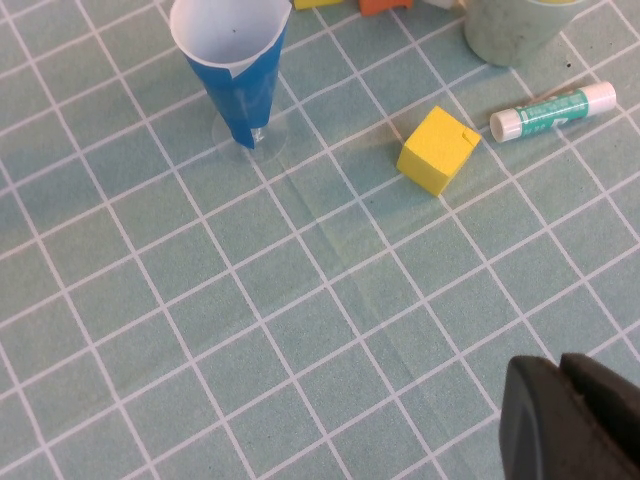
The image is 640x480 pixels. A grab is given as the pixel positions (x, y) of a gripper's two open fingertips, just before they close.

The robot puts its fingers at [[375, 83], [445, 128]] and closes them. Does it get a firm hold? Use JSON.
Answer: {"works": false, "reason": "finger_hits_object"}

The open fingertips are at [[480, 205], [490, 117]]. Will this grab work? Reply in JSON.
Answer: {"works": false, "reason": "slips"}

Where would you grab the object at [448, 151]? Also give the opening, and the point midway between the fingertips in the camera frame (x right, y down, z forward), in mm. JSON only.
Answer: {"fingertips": [[399, 136], [470, 186]], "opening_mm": 58, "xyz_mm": [74, -56, 401]}

